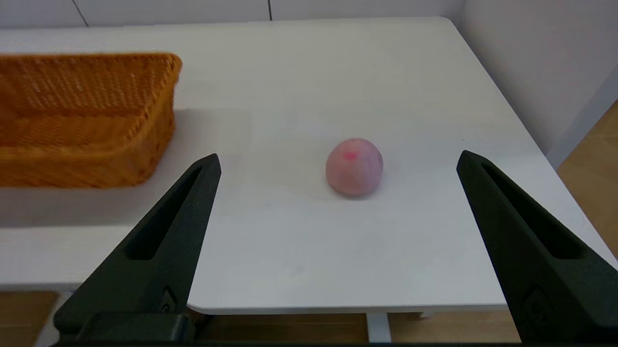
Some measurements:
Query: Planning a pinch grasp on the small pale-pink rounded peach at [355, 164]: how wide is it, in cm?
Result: That'd be about 5.6 cm.
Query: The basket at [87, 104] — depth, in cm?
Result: Somewhere near 41.3 cm.
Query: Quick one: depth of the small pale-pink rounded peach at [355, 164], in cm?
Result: Around 29.6 cm.
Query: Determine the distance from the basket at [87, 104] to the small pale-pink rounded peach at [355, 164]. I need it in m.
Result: roughly 0.369 m
